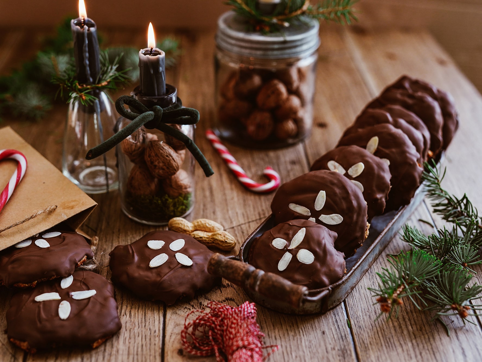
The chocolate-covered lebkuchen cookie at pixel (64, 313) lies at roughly 19.2in from the camera.
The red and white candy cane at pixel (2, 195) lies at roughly 21.8in from the camera.
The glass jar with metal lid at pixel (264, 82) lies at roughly 27.4in from the camera.
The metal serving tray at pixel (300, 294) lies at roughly 18.5in from the camera.
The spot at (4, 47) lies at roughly 37.2in from the camera.
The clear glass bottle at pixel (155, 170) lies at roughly 22.6in from the camera.
